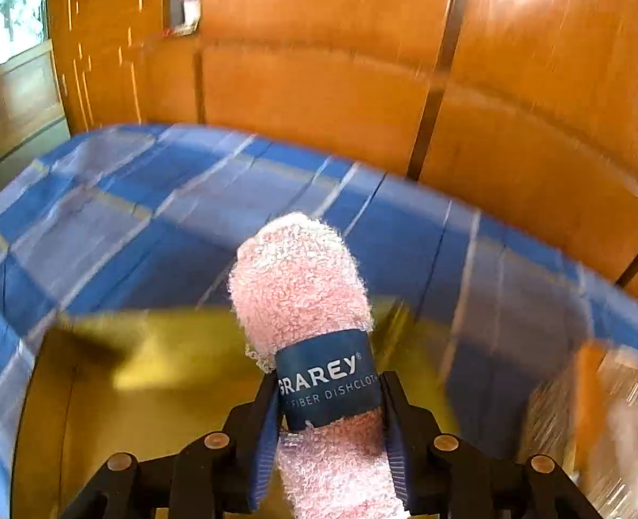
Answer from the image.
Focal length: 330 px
Can you tell me which is farther away, the blue checked sheet at column 145, row 197 or the spot at pixel column 396, row 24? Use a full sentence.
Answer:
Between the blue checked sheet at column 145, row 197 and the spot at pixel column 396, row 24, the more distant from the lens is the blue checked sheet at column 145, row 197.
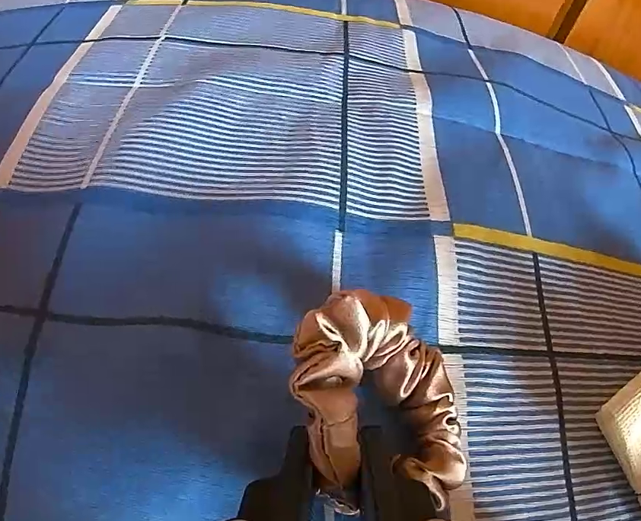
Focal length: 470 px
Can you tell me which is farther away, the brown satin scrunchie at column 384, row 371 or the spot at pixel column 393, row 186? Use a full sentence.
Answer:
Between the brown satin scrunchie at column 384, row 371 and the spot at pixel column 393, row 186, the more distant from the lens is the spot at pixel column 393, row 186.
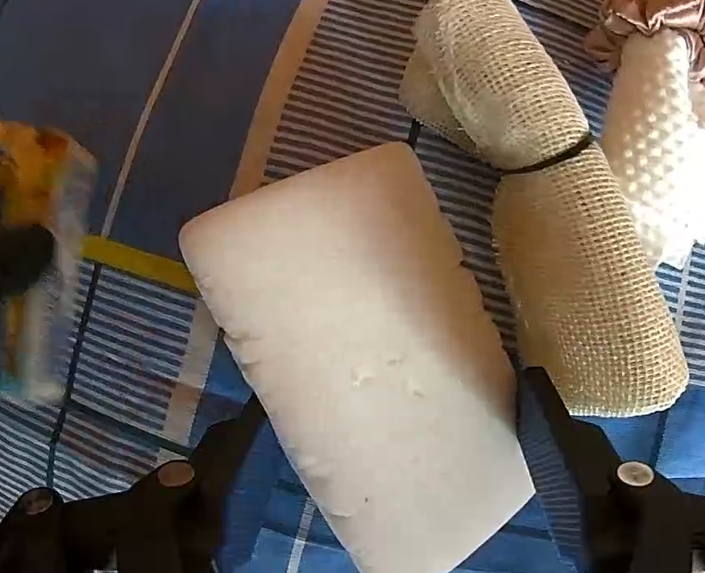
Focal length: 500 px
Can you tell me which is farther away, the spot at pixel column 560, row 348 or the spot at pixel column 396, row 123? Use a full sentence.
Answer:
Between the spot at pixel column 560, row 348 and the spot at pixel column 396, row 123, the more distant from the lens is the spot at pixel column 396, row 123.
